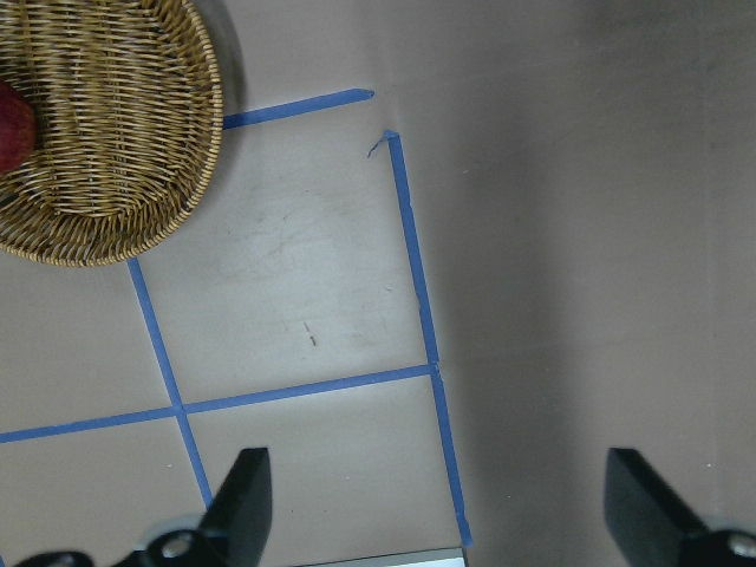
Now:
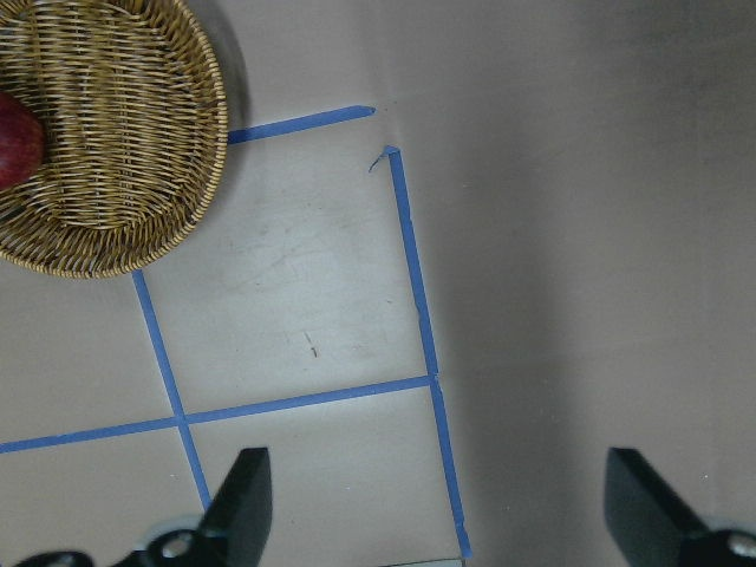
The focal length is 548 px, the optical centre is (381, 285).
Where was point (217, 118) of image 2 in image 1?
[212, 102]
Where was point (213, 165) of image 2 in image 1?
[208, 151]
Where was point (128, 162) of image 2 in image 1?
[121, 148]
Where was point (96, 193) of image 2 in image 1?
[89, 179]
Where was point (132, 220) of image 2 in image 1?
[127, 207]
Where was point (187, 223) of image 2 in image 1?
[182, 210]
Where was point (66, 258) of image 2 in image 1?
[60, 246]
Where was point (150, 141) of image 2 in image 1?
[144, 126]
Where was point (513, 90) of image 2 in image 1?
[515, 72]
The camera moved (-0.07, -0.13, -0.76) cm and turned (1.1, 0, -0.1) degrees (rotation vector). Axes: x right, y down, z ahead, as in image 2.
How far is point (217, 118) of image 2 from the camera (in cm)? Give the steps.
Match in image 1: (212, 102)
Lens distortion: small
Without the rotation = (212, 102) rotated by (-1.1, 0, 0.1) degrees = (213, 113)
Disparity in y = 113 - 118 = -5 px, too small to triangulate
Depth ≈ 40.2 cm
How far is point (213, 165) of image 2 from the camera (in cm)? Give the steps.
Match in image 1: (208, 151)
Lens distortion: small
Without the rotation = (208, 151) rotated by (-1.1, 0, 0.1) degrees = (209, 162)
Disparity in x = 209 - 213 = -4 px, too small to triangulate
Depth ≈ 41.1 cm
